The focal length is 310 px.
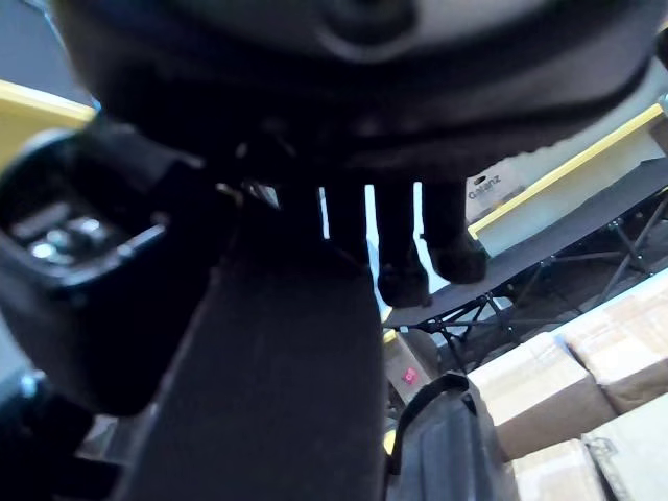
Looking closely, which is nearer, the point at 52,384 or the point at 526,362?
the point at 52,384

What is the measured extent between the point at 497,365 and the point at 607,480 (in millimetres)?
210

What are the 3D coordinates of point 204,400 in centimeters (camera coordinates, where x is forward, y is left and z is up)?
(4.7, 2.1, -2.1)

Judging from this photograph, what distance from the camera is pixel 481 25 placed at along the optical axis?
0.138 feet

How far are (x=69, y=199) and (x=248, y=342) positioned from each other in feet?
0.123

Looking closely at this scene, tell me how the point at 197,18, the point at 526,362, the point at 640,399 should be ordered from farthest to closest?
the point at 526,362 → the point at 640,399 → the point at 197,18

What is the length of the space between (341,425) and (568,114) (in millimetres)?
66

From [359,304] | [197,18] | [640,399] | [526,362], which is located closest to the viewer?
[197,18]

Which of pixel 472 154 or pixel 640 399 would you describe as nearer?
pixel 472 154

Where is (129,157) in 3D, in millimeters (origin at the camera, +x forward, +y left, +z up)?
(52, 35, 17)

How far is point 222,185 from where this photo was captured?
6.2 centimetres

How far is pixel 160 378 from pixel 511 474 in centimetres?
34.1

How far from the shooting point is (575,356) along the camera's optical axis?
36.2 cm

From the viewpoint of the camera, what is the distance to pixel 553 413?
316 millimetres

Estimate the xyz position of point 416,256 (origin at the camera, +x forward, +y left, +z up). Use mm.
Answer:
(111, -27, 0)

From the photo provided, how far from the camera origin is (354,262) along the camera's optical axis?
7.2cm

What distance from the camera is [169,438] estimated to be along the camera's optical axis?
44 millimetres

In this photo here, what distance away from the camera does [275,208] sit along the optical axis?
0.072 metres

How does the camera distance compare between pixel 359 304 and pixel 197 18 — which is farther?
pixel 359 304

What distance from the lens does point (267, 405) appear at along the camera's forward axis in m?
0.049

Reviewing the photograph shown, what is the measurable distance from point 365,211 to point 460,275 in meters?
0.040

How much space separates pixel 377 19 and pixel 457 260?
0.270 ft

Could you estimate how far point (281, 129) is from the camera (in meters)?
0.053
